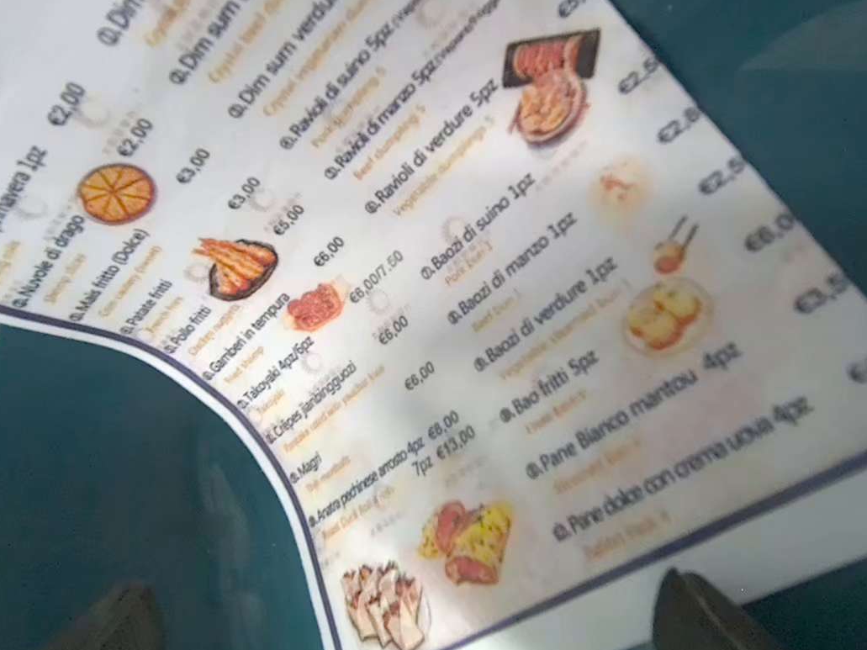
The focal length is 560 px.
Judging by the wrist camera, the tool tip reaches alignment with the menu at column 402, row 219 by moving up.
